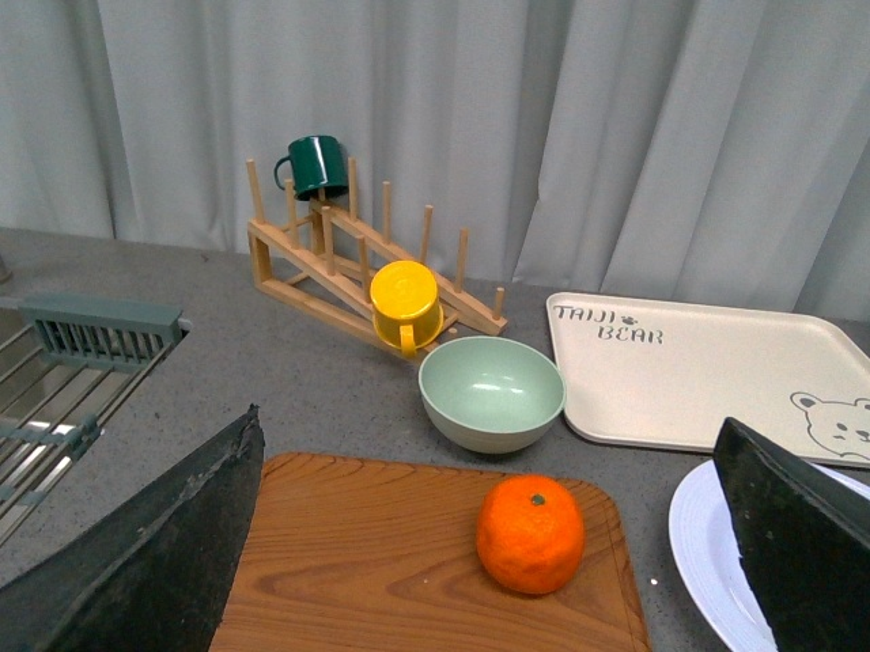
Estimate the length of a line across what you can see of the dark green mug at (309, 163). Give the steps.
True size ≈ 7.4 cm
Endpoints: (307, 136), (312, 197)
Size in pixels = √((312 − 307)² + (197 − 136)²) = 61 px
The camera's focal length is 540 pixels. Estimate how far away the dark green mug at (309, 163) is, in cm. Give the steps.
Depth = focal length × true size ÷ size in pixels = 540 × 7.4 ÷ 61 = 65.5 cm
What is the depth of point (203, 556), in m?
0.078
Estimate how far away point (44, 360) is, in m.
0.634
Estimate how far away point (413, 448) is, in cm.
49.5
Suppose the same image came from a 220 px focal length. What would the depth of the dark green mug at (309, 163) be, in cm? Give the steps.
Depth = focal length × true size ÷ size in pixels = 220 × 7.4 ÷ 61 = 26.7 cm
